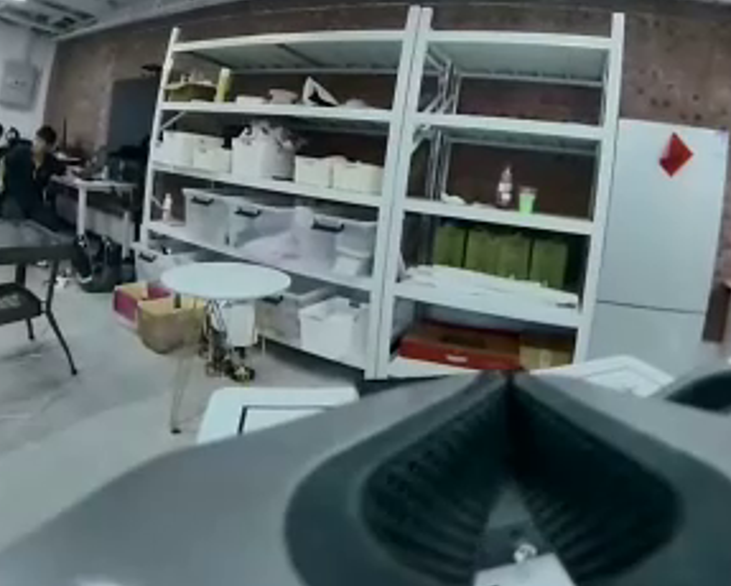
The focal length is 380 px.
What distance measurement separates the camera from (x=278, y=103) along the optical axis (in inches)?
85.40

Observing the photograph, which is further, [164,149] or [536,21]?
[164,149]

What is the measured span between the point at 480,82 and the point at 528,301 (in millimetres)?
1439

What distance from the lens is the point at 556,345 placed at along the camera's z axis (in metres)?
1.917

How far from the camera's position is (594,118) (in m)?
1.801

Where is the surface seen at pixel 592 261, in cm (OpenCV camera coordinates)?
(96.0, -10.0, 146.5)

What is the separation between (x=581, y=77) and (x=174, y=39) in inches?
115.73

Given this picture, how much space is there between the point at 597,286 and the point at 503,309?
447 millimetres

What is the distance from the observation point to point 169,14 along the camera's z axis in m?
3.468

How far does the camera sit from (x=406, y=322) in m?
2.488

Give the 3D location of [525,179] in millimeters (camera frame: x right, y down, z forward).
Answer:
(937, -658, 2075)

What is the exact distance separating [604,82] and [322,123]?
6.190ft

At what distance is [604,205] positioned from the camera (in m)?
1.374

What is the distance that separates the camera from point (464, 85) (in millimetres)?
2143

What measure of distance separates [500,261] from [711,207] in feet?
3.531

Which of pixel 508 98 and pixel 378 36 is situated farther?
pixel 508 98

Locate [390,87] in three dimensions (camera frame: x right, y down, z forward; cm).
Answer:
(10.9, -137.6, 239.4)

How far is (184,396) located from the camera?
2039 mm

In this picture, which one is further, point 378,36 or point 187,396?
point 187,396

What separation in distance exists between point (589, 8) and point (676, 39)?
0.603 meters

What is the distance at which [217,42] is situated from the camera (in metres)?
2.298
